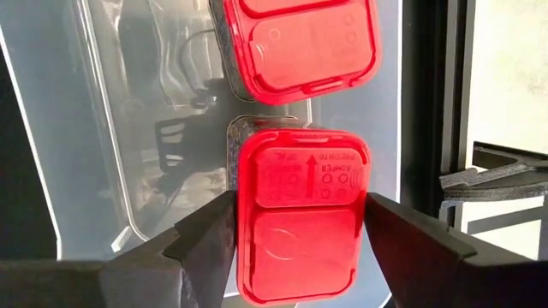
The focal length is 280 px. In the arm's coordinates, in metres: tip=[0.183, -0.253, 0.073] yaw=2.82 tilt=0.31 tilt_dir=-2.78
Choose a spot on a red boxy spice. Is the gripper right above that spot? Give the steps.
Red boxy spice: pixel (301, 224)
Where the gripper would land: (305, 203)
Offset right in the picture ≈ -0.007 m
Offset up in the picture ≈ -0.001 m
Picture right, in the arm's axes = (cos(yaw), sin(yaw)) = (cos(2.82), sin(2.82)) = (-0.949, 0.316)
Picture up, in the arm's axes = (-sin(yaw), cos(yaw)) = (-0.316, -0.949)
Move = offset right · picture right + offset up · picture up = -0.007 · (-0.949, 0.316) + (-0.001) · (-0.316, -0.949) = (0.007, -0.001) m
Target = tip + move = (0.183, -0.253) + (0.007, -0.001) = (0.190, -0.254) m
Length of the move = √(0.007² + (-0.001)²) = 0.007 m
Lined up (within 0.02 m)? 0.007 < 0.02, so yes
